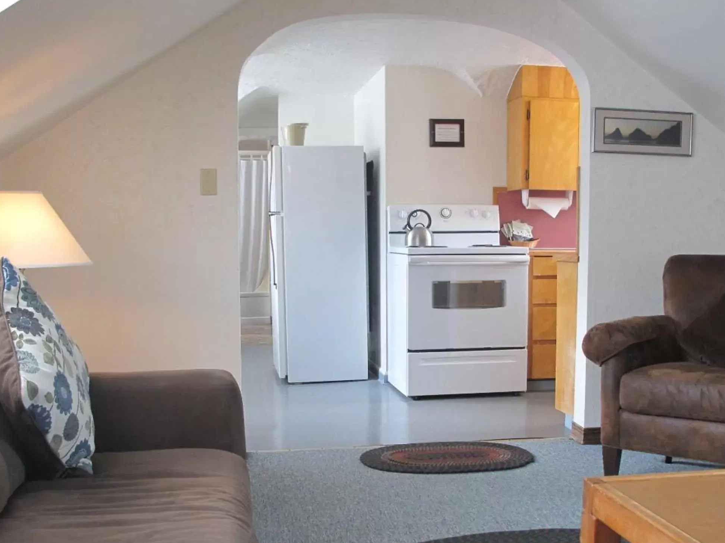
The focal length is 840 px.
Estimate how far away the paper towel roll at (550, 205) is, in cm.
608.2
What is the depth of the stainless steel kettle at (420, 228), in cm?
538.3
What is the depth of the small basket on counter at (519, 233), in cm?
592.2
